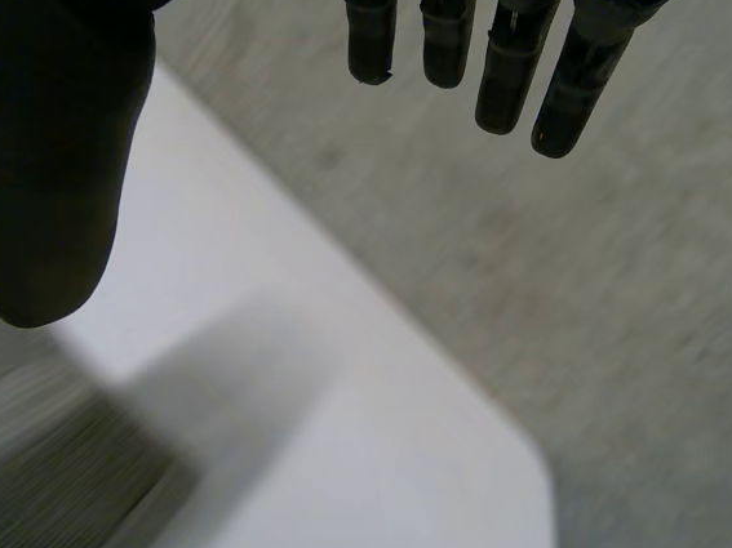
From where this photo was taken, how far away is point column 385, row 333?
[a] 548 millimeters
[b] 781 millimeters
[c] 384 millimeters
a

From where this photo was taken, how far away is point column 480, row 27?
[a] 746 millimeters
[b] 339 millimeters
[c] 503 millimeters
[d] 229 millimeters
c

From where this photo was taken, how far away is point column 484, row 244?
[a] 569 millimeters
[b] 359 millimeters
a

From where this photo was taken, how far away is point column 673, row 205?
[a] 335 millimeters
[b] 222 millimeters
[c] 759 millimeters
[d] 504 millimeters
d

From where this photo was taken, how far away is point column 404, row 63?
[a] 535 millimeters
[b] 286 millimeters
a

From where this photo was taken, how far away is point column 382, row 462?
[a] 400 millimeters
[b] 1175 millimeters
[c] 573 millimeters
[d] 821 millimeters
a

